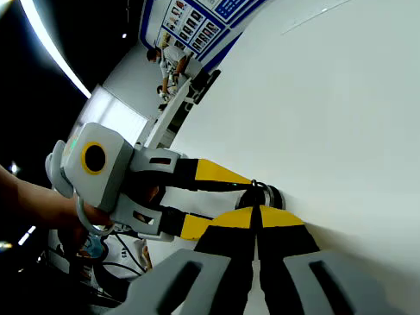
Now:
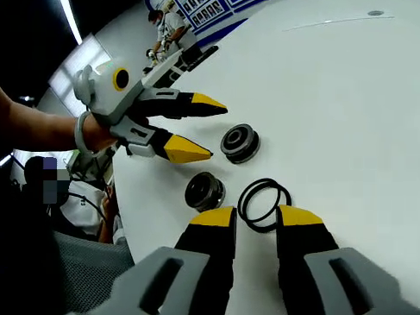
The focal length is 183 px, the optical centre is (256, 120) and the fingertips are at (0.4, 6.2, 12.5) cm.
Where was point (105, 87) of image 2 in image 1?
[79, 173]
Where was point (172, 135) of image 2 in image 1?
[186, 215]
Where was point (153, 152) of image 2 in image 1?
[171, 237]
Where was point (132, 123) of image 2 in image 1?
[132, 204]
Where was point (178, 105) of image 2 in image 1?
[180, 180]
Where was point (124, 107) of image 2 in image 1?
[114, 187]
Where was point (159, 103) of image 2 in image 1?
[156, 174]
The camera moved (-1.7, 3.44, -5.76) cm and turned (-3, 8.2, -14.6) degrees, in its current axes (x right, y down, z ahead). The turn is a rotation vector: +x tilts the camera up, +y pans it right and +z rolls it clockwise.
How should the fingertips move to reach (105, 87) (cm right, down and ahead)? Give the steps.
Match in image 1: (79, 173)
Lens distortion: too large to triangulate
Depth ≈ 14.7 cm
Right of the camera ≈ -16.5 cm
Down from the camera ≈ -3.6 cm
From the fingertips = (right, down, depth) - fingertips = (-16.5, -3.6, 14.7) - (0.4, 6.2, 12.5) = (-16.9, -9.8, 2.2) cm
Between the fingers? no
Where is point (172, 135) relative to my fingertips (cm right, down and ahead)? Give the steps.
Match in image 1: (186, 215)
Lens distortion: too large to triangulate
Depth ≈ 18.1 cm
Right of the camera ≈ -8.9 cm
Down from the camera ≈ 1.6 cm
From the fingertips = (right, down, depth) - fingertips = (-8.9, 1.6, 18.1) - (0.4, 6.2, 12.5) = (-9.3, -4.6, 5.6) cm
Between the fingers? no
